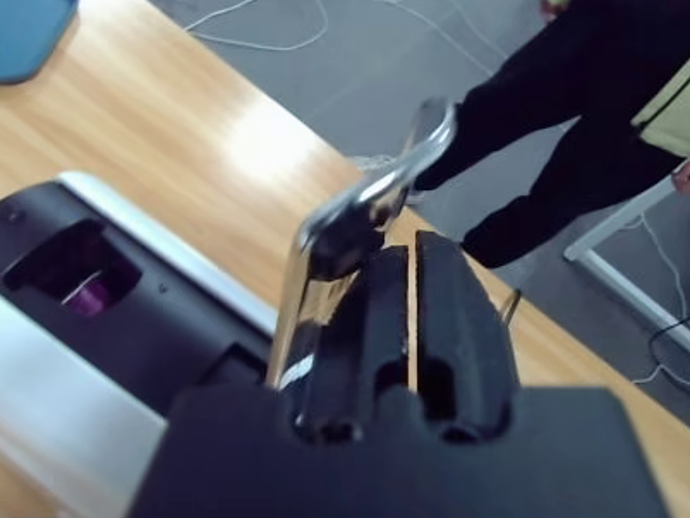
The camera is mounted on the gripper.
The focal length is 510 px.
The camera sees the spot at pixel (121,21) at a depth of 565 mm.
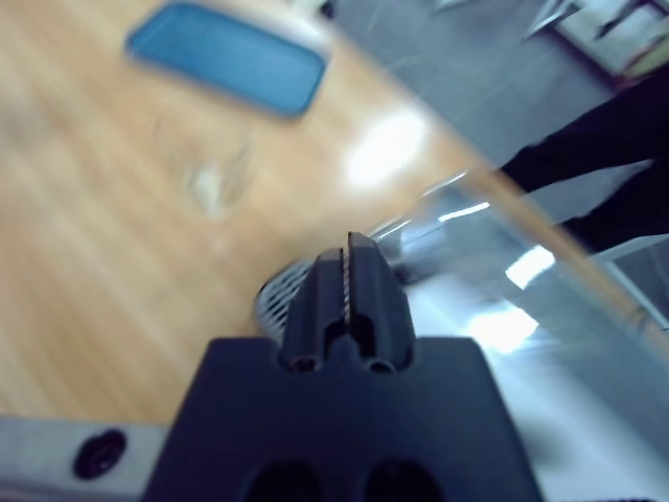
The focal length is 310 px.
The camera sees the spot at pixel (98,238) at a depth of 259 mm.
